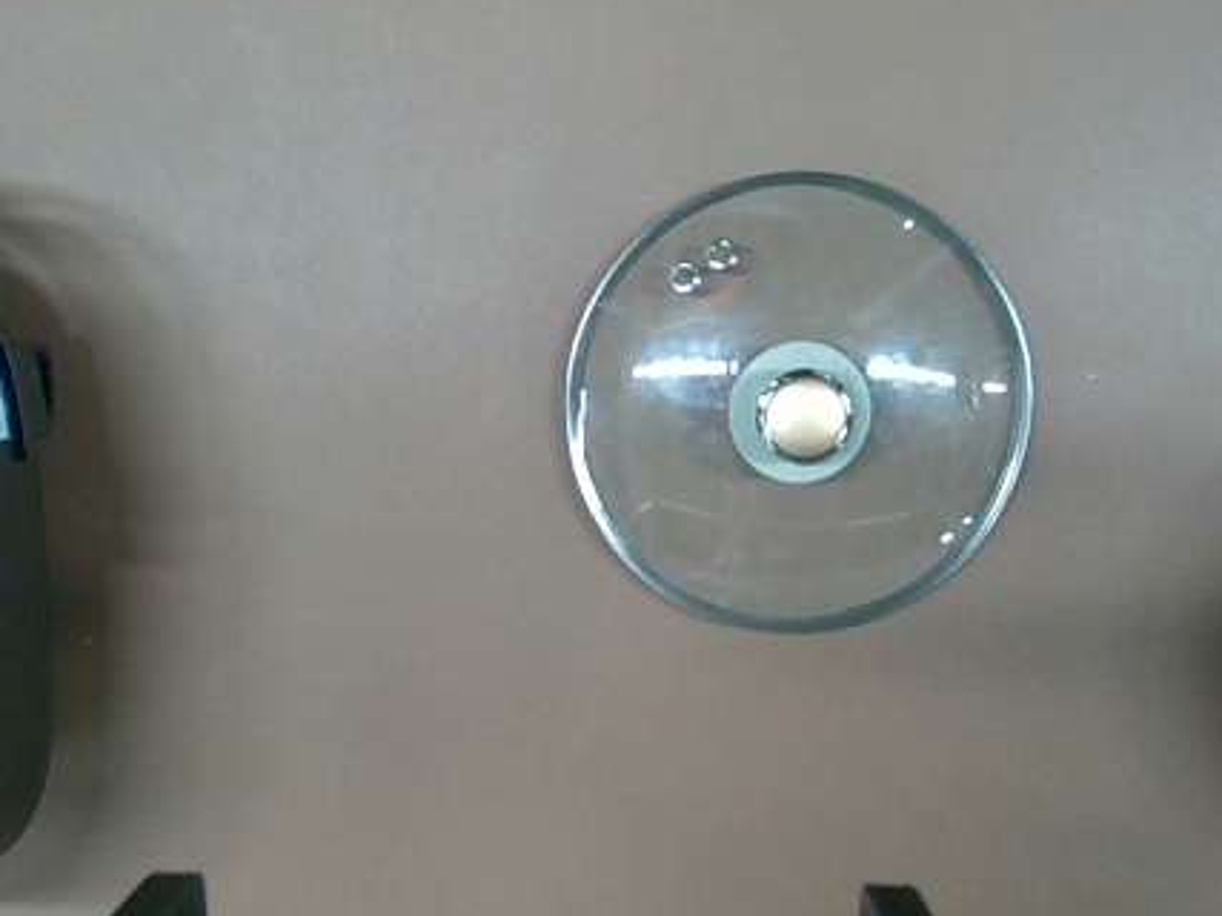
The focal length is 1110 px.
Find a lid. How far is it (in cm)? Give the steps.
Location: (802, 382)
Edges: (568, 402), (1028, 402)
Size in the image = 1028 − 568 = 460 px
Physical size ≈ 24.0 cm
Depth = focal length × physical size ÷ size in the image = 1110 × 24.0 ÷ 460 = 57.9 cm
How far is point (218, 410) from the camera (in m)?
0.601
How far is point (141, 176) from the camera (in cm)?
58.1
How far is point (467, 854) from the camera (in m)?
0.638
